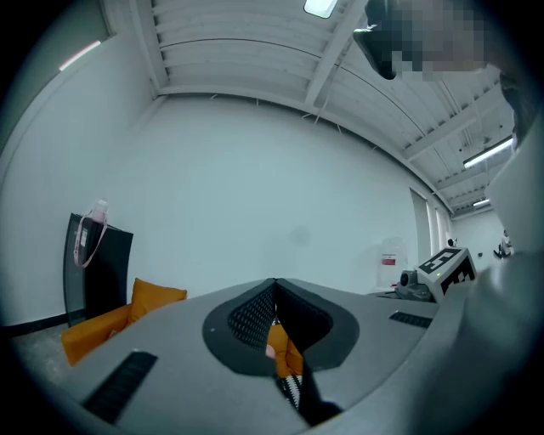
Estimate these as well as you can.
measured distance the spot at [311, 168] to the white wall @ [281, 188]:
40.4 centimetres
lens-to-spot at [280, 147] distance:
117.5 centimetres
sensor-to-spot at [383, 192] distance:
138.6 centimetres
